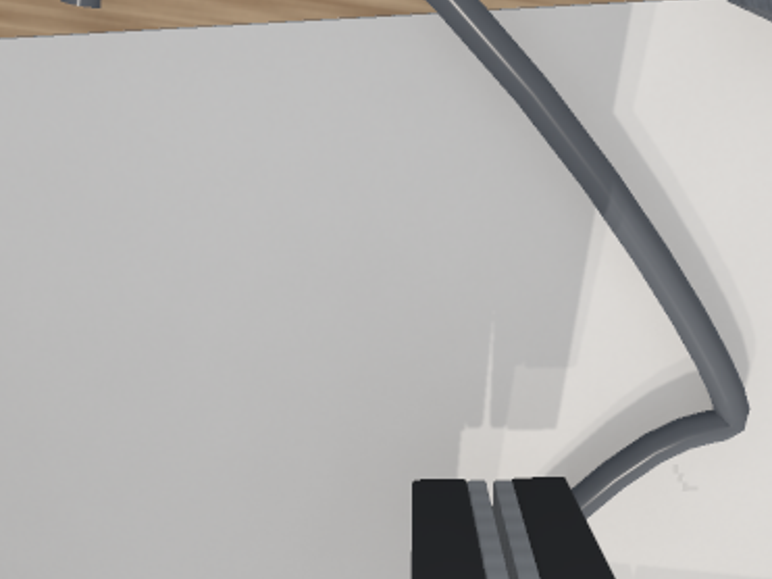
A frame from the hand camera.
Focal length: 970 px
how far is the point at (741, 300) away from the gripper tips 45 mm
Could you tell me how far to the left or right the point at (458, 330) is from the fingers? 3 mm to the left
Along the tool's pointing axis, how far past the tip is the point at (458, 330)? 13 mm
